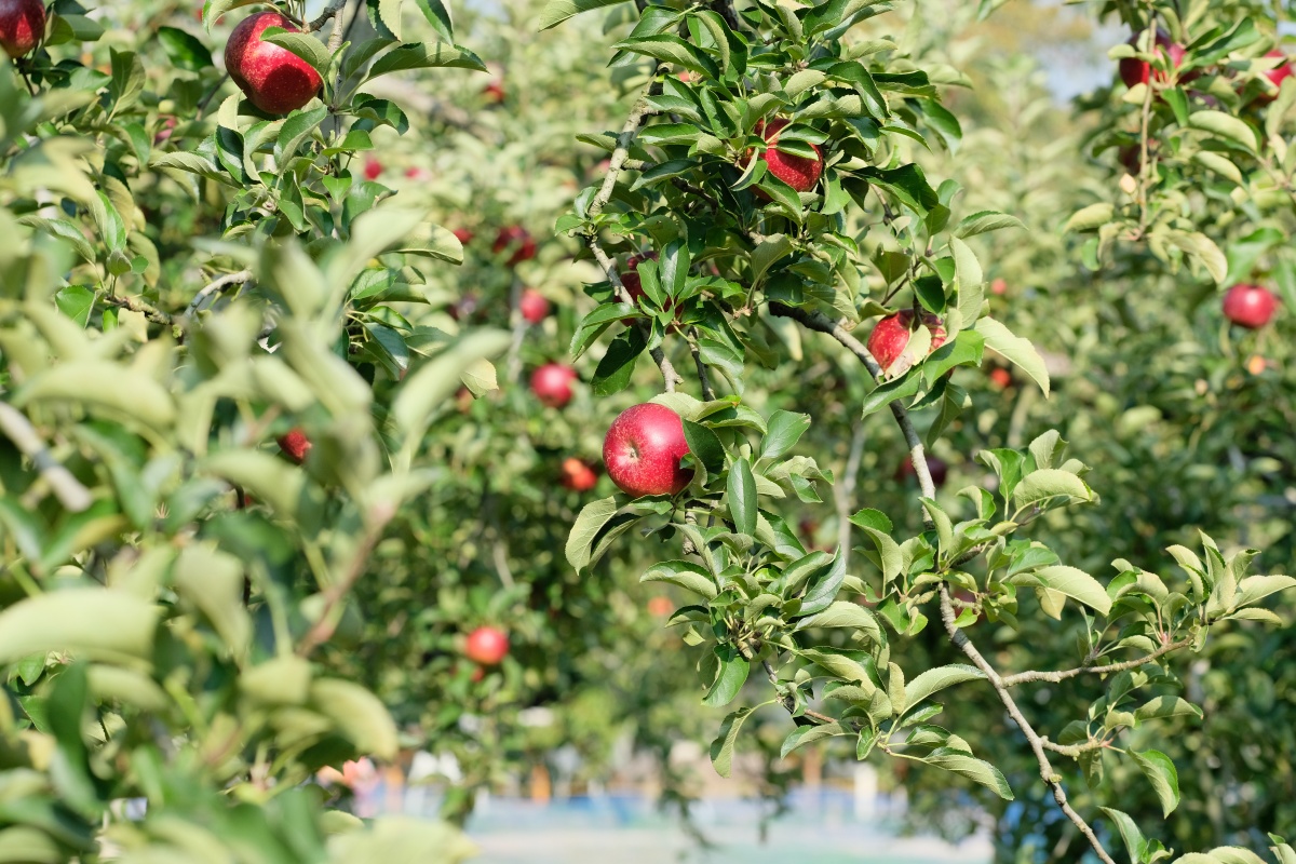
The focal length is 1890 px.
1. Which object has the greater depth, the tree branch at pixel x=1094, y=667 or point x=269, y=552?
The tree branch at pixel x=1094, y=667.
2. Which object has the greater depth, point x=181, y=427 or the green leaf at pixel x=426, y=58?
The green leaf at pixel x=426, y=58.
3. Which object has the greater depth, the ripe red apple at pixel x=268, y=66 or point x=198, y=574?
The ripe red apple at pixel x=268, y=66.
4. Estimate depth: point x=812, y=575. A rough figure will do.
143 centimetres.
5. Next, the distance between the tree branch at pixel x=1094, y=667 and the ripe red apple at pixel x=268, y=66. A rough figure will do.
81 centimetres.
